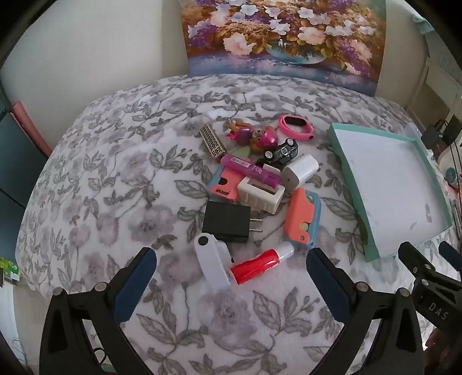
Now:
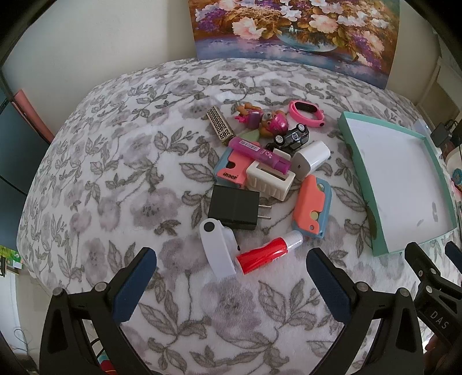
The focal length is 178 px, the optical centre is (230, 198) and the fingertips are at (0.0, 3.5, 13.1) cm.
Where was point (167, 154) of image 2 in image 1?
[163, 171]
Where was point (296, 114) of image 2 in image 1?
[285, 129]
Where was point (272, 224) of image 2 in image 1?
[264, 237]
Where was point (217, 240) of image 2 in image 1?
[211, 253]
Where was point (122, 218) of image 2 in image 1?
[121, 233]
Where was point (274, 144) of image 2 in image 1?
[264, 159]
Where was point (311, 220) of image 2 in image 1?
[301, 231]
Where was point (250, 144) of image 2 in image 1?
[241, 160]
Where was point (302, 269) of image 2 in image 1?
[295, 278]
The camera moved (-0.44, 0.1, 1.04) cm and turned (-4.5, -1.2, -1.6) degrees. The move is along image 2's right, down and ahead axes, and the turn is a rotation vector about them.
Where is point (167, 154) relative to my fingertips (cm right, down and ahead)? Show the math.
Match in image 1: (163, 171)
Lens distortion: small
With the camera's turn undone = (163, 171) rotated by (4.5, 1.2, 1.6) degrees = (167, 155)
Disparity in y = 155 - 154 = 1 px, too small to triangulate
Depth by eye ≈ 25.4 cm
Right of the camera ≈ -9.5 cm
Down from the camera ≈ -6.7 cm
From the fingertips = (right, down, depth) - fingertips = (-9.5, -6.7, 25.4) - (0.0, 3.5, 13.1) = (-9.5, -10.2, 12.3) cm
Between the fingers? no
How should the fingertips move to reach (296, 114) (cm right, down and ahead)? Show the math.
Match in image 1: (285, 129)
Lens distortion: too large to triangulate
Depth by eye ≈ 25.2 cm
Right of the camera ≈ 10.7 cm
Down from the camera ≈ -13.6 cm
From the fingertips = (right, down, depth) - fingertips = (10.7, -13.6, 25.2) - (0.0, 3.5, 13.1) = (10.7, -17.1, 12.1) cm
Between the fingers? no
